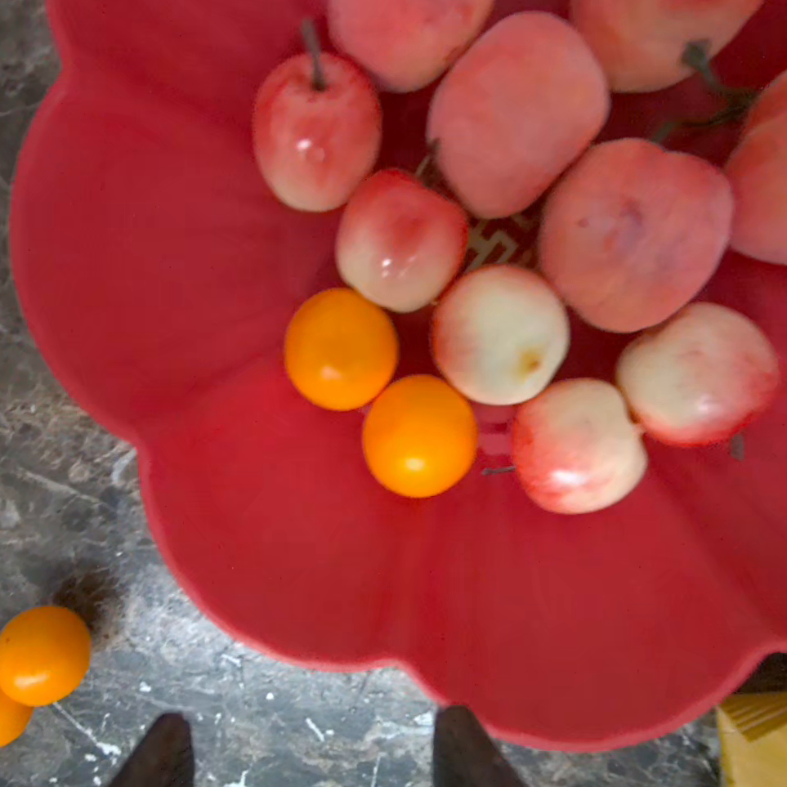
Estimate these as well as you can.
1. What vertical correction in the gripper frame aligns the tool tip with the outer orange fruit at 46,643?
down 6.4 cm
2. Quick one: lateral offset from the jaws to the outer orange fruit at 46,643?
left 9.7 cm
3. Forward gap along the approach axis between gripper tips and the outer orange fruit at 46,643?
~8.0 cm
